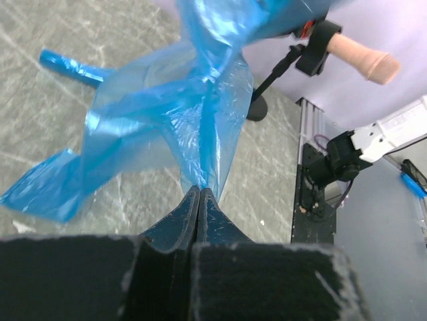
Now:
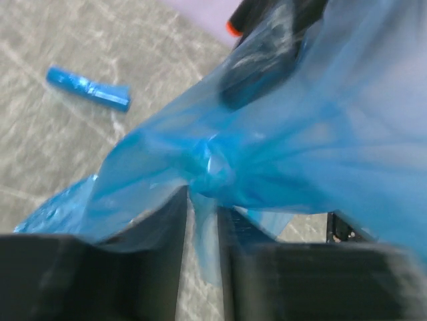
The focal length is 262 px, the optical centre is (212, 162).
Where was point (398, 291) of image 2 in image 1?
on the gripper
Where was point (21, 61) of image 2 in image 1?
[15, 44]
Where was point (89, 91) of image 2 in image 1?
[80, 71]
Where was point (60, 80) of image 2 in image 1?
[53, 60]
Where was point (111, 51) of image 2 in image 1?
[98, 38]
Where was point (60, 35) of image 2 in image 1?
[50, 22]
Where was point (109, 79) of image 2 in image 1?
[96, 63]
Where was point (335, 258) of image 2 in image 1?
on the gripper
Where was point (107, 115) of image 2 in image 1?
[96, 94]
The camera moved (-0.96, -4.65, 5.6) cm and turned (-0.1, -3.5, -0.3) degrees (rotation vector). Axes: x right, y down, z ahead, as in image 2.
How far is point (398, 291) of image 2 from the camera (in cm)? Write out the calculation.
In image 1: it moves with the camera, so can't triangulate
Depth by eye ≈ 3.0 cm
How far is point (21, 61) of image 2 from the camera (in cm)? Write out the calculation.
In image 1: (15, 44)
Lens distortion: small
Corrected for the turn = (15, 44) rotated by (0.1, 3.5, 0.3) degrees = (39, 47)
Shift in x = 39 − 21 = 18 px
Pixels from centre = 39 − 212 = -173 px
Depth = (focal length × move right − pixels from centre × move ahead) ÷ shift = (262 × (-0.96) − (-173) × 5.6) ÷ 18 = (-251.52 − (-968.8)) ÷ 18 = 717.28 ÷ 18 = 39.8 cm
